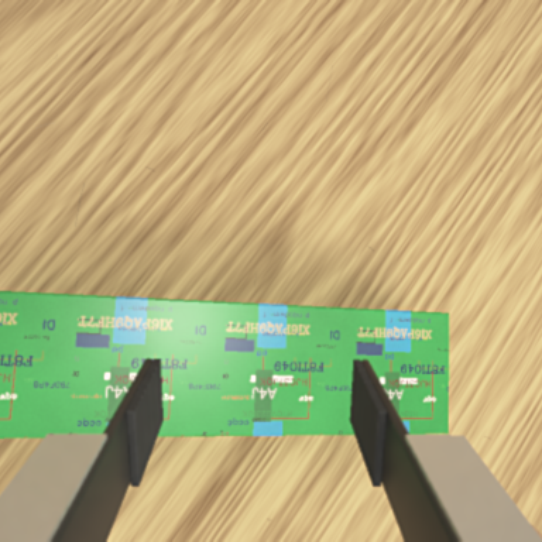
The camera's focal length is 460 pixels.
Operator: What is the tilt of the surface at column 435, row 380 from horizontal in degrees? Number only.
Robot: 0
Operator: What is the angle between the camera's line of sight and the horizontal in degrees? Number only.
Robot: 76
